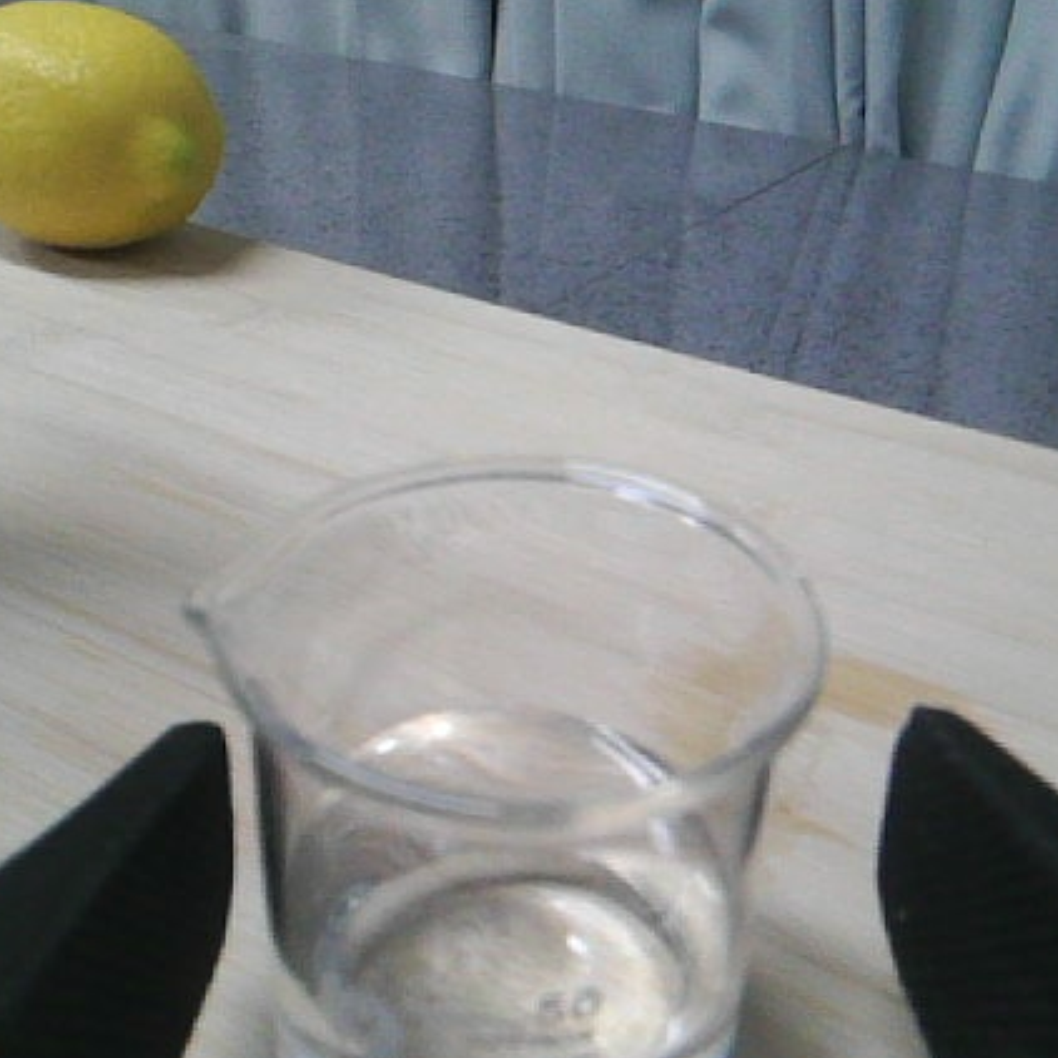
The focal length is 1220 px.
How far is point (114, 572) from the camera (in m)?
0.20
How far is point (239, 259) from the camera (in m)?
0.34
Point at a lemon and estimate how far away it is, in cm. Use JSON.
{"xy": [73, 124], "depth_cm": 30.2}
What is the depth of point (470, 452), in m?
0.25
